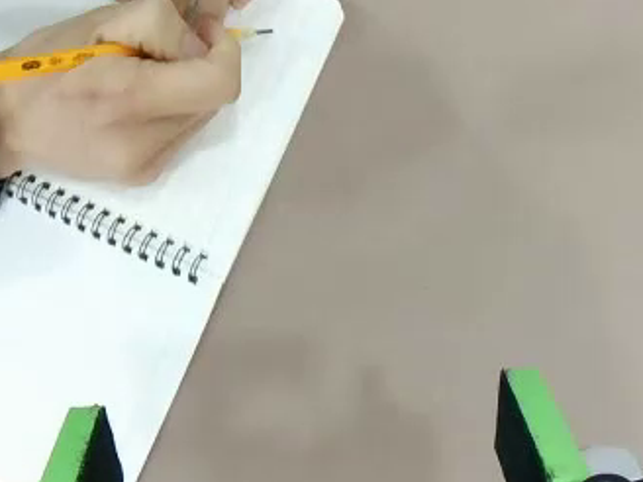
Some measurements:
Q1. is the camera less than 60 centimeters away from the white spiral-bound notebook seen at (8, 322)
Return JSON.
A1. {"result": true}

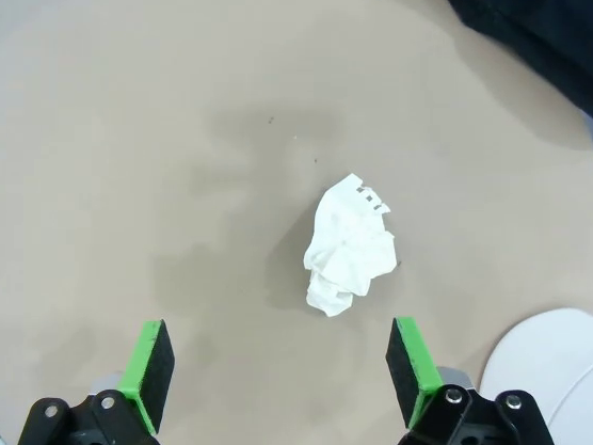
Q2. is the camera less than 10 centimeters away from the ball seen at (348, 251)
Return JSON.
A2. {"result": false}

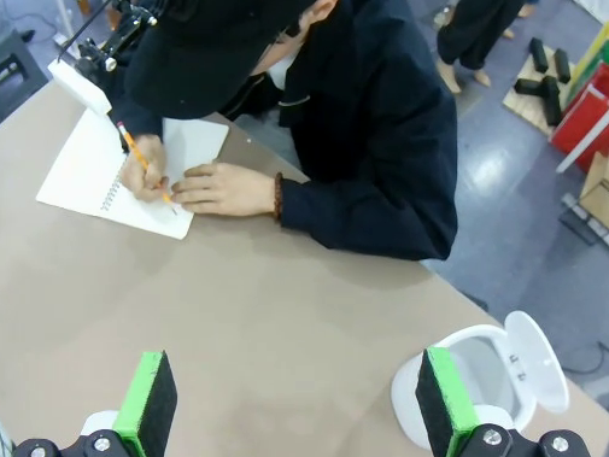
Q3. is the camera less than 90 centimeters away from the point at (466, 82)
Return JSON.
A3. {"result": false}

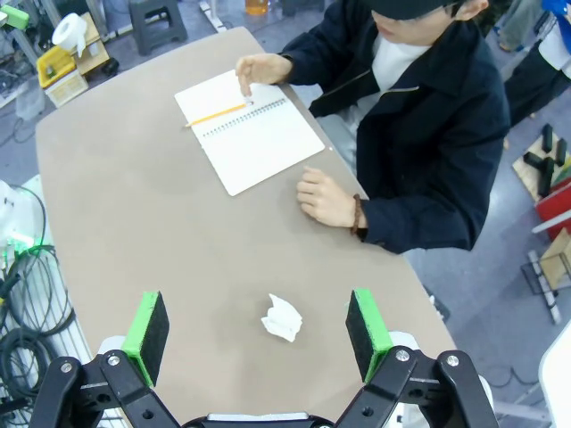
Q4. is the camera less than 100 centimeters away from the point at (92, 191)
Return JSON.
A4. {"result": true}

